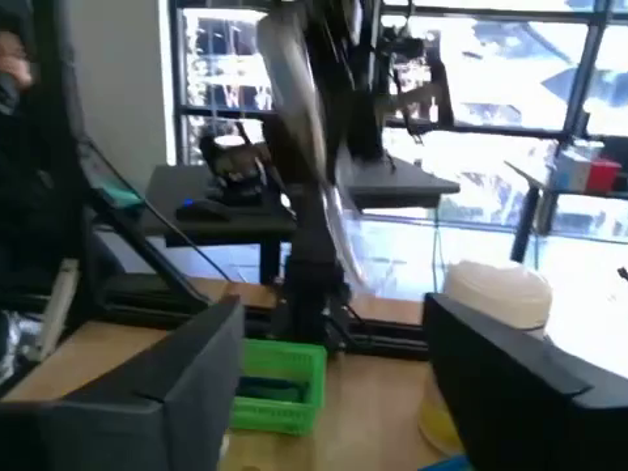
(1) Roughly how far is pixel [572, 81] from pixel [620, 297] in the actual scene?
Solution: Approximately 1.53m.
(2) Depth estimate for pixel [620, 297], please.
Solution: Pixel [620, 297] sits about 2.64m away.
(3) From where this photo was taken, how far away is pixel [486, 442]?
Solution: About 0.08m.
(4) What's the range from the camera to pixel [266, 327]?
Solution: I'd say 0.65m.
(5) how far away is pixel [609, 29] from the camera in this shot
Solution: It's 2.91m away.
(6) camera to pixel [578, 72] distance pls
Solution: Close to 3.02m.
